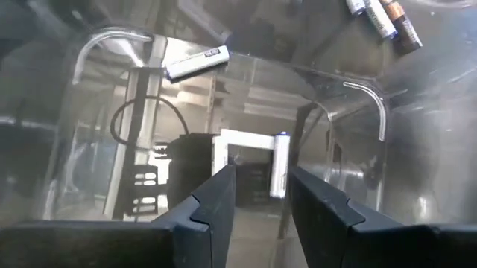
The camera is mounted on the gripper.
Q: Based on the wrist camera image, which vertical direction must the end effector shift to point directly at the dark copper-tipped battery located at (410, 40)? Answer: Up
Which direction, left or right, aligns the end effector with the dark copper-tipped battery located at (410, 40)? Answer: Right
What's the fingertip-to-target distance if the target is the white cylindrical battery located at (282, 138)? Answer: 3.2 inches
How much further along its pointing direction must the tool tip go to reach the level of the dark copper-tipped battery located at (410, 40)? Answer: 5.7 inches
